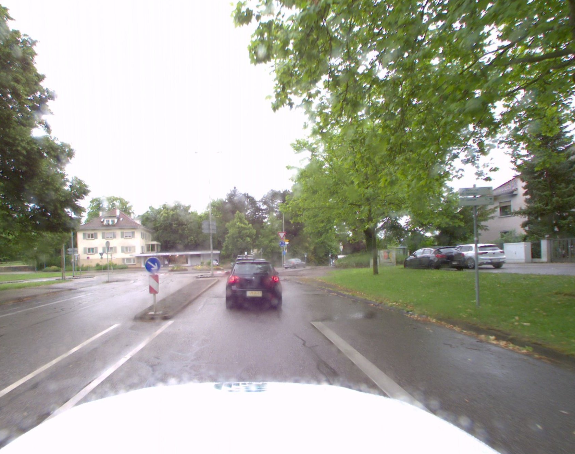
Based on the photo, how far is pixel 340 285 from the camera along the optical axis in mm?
16489

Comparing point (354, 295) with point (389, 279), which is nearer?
point (354, 295)

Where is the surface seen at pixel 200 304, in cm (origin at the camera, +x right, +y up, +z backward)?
(-289, -249, -1042)

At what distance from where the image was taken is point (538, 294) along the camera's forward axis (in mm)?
9314

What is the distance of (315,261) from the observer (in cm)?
7555

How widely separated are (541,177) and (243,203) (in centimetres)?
5598

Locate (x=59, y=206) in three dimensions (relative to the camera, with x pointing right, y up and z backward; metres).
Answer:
(-13.38, 1.23, -17.71)

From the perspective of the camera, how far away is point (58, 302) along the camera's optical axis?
12434 millimetres

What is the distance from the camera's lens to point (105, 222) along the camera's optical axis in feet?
226

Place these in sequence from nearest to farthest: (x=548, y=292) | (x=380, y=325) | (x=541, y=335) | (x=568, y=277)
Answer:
1. (x=541, y=335)
2. (x=380, y=325)
3. (x=548, y=292)
4. (x=568, y=277)

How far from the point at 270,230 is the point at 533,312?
6244cm

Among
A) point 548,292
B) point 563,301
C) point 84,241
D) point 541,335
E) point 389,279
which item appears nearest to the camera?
point 541,335

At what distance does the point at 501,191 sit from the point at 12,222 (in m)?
42.4

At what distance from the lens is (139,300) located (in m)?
12.0

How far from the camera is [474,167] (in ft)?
47.7

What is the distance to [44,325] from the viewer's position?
23.9ft

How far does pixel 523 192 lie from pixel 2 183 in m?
42.0

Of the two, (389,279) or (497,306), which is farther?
(389,279)

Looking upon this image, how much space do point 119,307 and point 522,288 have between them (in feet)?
39.4

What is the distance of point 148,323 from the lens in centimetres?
753

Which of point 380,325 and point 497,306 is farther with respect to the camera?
point 497,306

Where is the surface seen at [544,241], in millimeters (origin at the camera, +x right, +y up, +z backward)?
(17422, -1167, -26238)

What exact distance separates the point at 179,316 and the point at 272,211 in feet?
225
